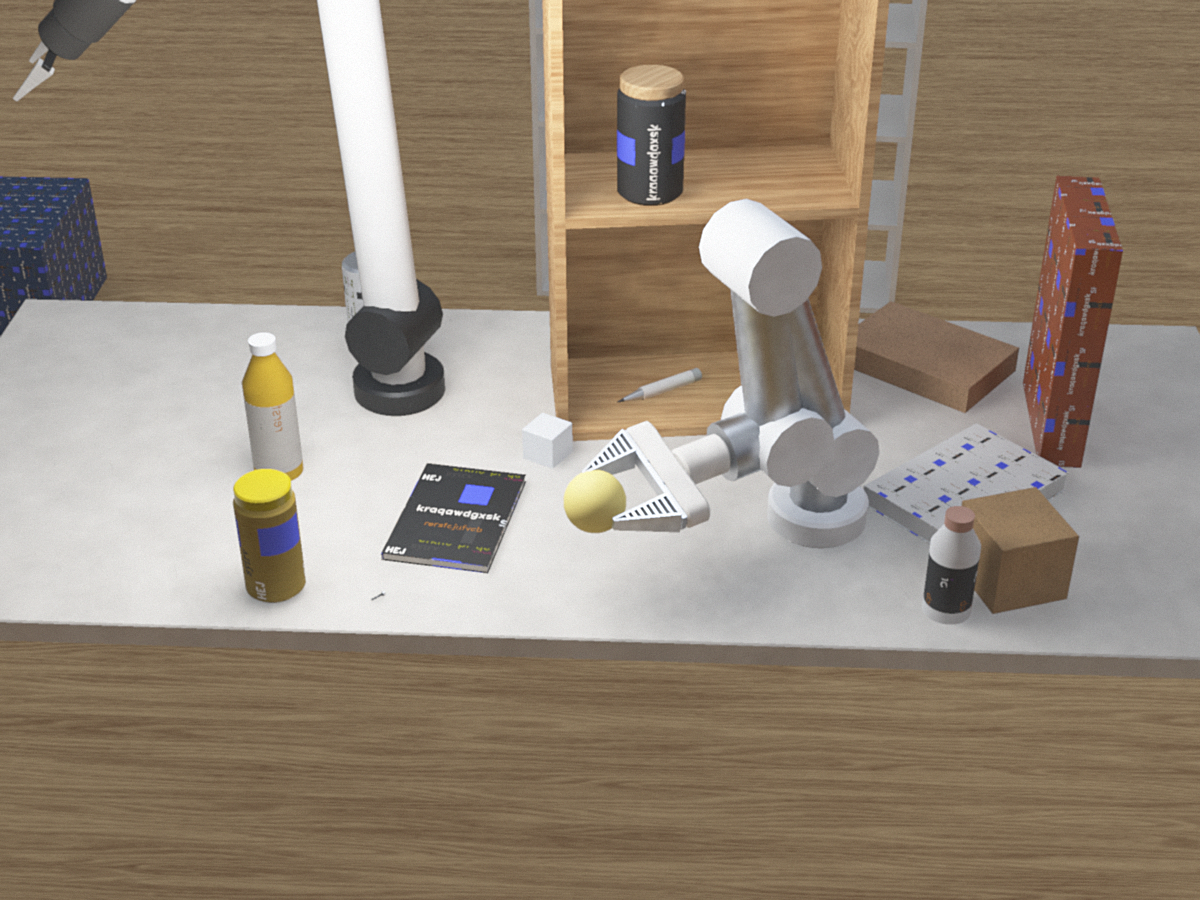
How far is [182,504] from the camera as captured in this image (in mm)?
1987

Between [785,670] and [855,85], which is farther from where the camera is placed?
[785,670]

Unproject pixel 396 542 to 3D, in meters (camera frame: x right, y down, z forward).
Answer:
(-0.229, 0.104, 1.907)

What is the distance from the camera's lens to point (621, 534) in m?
1.937

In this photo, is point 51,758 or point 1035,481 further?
point 51,758

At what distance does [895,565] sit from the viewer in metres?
1.888

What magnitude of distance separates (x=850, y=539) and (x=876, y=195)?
218.9 cm

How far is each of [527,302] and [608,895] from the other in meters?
1.808

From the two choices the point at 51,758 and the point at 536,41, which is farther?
the point at 536,41

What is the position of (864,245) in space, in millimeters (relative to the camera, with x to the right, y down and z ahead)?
(308, -238, 1971)

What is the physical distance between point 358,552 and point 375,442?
0.728 ft

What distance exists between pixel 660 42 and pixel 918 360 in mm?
531

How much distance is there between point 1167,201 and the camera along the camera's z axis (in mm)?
4446

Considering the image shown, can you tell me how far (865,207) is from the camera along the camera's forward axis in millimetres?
1943

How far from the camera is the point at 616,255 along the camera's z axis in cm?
215.2

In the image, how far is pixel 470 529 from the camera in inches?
75.88

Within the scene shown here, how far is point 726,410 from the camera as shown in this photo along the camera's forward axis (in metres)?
1.860
